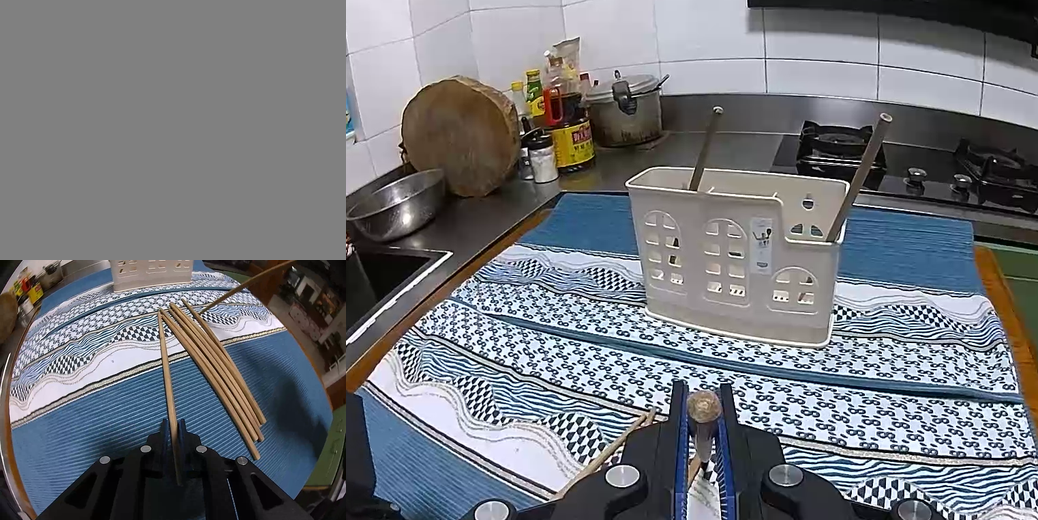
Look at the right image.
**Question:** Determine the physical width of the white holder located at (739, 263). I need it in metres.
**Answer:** About 0.186 meters, judging by the image.

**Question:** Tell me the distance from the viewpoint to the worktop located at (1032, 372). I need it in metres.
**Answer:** Roughly 0.319 meters from the viewpoint.

